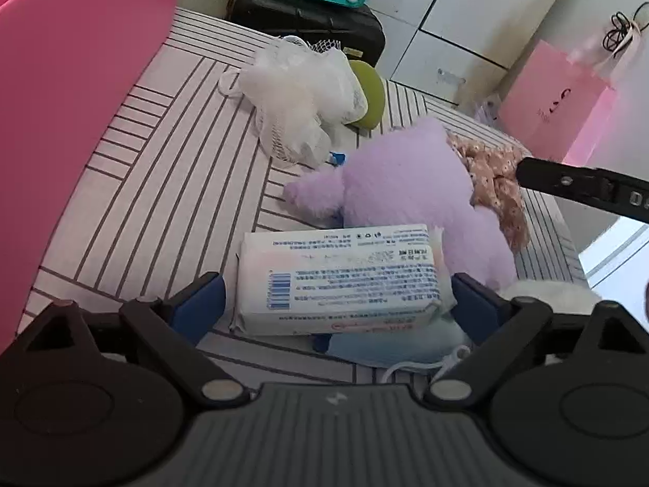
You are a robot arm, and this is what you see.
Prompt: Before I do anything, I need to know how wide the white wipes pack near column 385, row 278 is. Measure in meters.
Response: Approximately 0.040 m

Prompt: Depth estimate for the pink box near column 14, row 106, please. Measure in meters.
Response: Approximately 0.085 m

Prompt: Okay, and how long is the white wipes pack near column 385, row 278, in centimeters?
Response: Approximately 8.1 cm

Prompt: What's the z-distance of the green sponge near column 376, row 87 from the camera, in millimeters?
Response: Approximately 273 mm

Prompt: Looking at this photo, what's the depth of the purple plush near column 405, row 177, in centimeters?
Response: Approximately 18.1 cm

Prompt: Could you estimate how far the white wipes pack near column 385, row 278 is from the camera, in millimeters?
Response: Approximately 142 mm

